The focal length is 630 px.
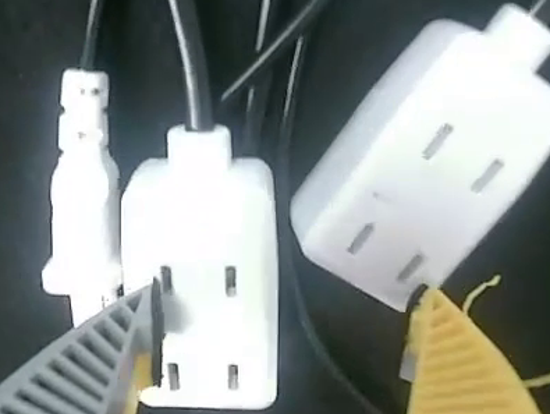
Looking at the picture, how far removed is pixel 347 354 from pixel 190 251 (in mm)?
51

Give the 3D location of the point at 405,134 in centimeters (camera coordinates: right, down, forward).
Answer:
(2.2, -1.2, 10.8)

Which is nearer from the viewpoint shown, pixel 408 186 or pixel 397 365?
pixel 408 186

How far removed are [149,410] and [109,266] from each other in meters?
0.045

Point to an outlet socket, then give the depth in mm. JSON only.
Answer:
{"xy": [208, 273], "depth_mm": 123}

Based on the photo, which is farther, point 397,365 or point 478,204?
point 397,365

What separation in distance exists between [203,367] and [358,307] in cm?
3.7

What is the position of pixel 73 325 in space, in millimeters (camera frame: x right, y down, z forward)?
(-46, 27, 142)

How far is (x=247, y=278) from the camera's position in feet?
0.405

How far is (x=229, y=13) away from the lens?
11.7 cm

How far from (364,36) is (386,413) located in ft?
0.298

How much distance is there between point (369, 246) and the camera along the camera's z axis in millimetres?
116

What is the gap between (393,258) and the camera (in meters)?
0.118

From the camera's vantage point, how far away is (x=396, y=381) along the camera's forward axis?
0.154m

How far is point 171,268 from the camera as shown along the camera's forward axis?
4.83 inches

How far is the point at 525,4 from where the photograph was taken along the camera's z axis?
120 mm

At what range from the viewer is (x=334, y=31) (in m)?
0.119

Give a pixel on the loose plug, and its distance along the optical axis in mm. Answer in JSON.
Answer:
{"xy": [84, 215], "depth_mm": 120}

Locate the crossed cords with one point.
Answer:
(187, 14)
